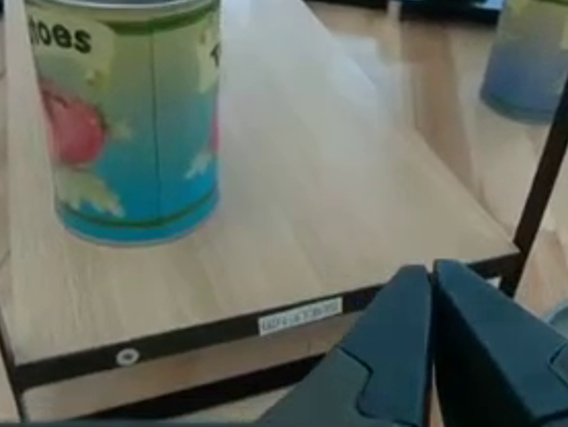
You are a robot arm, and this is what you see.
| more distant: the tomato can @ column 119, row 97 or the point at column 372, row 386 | The tomato can @ column 119, row 97 |
